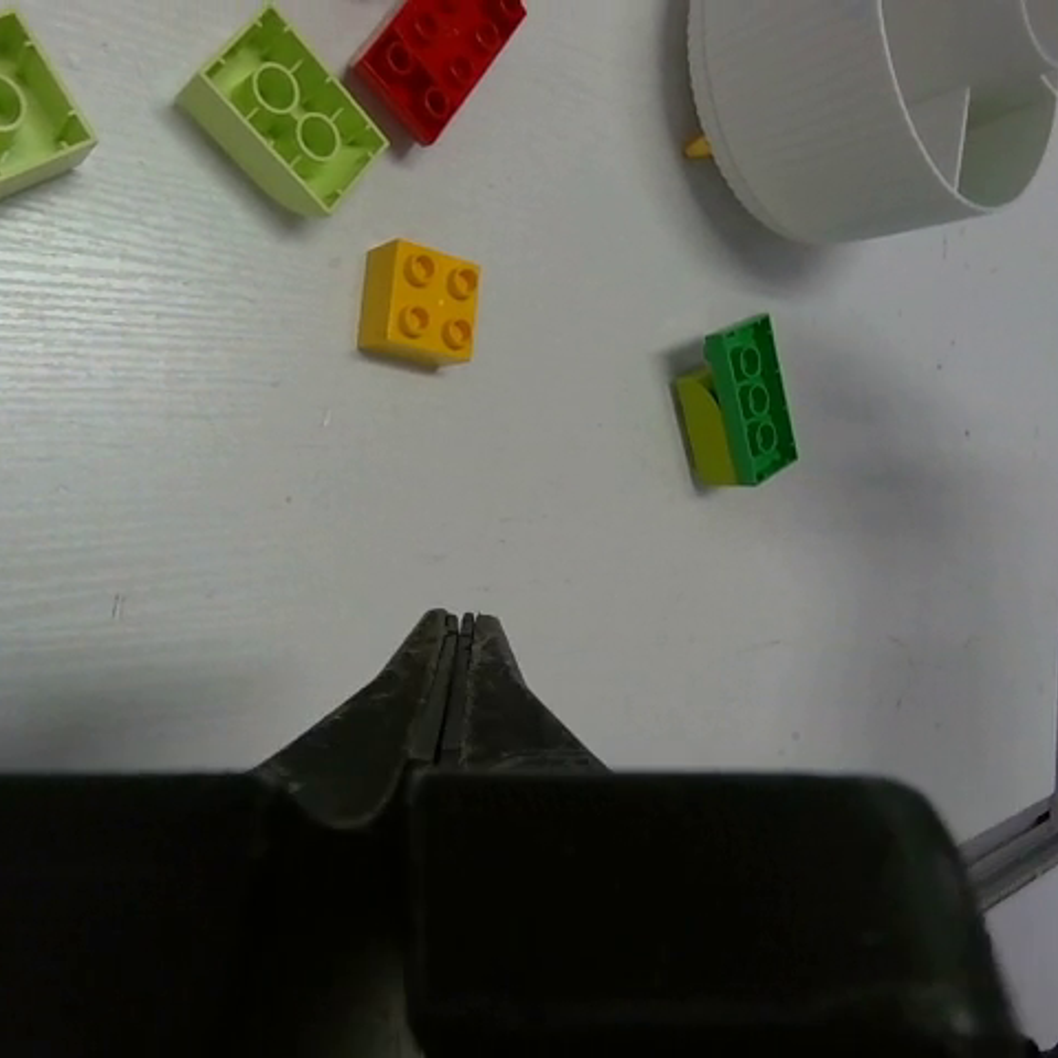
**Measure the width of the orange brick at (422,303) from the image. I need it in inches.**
1.5 inches

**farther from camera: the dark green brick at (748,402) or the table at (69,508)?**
the dark green brick

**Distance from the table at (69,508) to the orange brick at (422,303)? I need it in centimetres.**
11.7 centimetres

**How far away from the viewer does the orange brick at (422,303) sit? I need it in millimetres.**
264 millimetres

